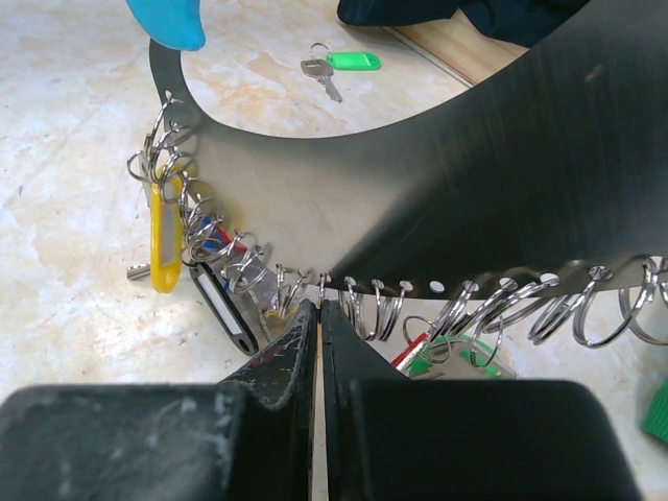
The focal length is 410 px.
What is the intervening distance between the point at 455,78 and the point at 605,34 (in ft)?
1.07

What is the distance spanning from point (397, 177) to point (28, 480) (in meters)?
0.09

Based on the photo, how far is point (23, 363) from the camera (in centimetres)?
16.3

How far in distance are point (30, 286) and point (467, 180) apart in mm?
191

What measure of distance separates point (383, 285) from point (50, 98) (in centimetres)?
25.4

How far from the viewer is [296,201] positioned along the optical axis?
0.403 ft

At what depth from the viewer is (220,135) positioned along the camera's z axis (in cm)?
12.6

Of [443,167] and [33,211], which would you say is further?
[33,211]

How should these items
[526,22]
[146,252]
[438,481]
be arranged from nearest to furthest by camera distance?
1. [438,481]
2. [146,252]
3. [526,22]

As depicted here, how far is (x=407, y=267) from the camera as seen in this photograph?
0.360ft

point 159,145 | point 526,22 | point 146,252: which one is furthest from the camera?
point 526,22

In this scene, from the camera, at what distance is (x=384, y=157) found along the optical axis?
0.10 m

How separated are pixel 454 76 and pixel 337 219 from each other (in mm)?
304

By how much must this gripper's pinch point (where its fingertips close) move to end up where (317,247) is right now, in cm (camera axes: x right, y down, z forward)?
(-0.1, -2.2, -2.1)

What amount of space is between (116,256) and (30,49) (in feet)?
0.61

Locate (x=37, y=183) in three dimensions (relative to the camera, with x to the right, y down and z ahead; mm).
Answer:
(-156, -37, 213)

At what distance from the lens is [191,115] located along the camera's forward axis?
126 mm

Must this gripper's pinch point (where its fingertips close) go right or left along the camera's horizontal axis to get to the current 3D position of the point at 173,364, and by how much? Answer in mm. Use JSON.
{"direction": "left", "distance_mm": 65}

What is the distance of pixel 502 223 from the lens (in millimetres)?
89

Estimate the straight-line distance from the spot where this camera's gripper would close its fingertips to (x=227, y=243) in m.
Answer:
0.04

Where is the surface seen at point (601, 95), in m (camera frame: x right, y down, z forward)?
(0.045, -0.027, 0.068)

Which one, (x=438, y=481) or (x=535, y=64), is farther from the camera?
(x=535, y=64)

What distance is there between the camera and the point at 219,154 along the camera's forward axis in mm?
130

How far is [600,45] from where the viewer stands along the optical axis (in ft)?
0.21

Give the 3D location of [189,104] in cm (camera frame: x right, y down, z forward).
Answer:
(-4.4, -4.5, 12.4)

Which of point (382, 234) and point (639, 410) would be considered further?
point (639, 410)

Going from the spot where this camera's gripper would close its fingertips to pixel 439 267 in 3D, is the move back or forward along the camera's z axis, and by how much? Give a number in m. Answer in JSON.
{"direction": "back", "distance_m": 0.045}
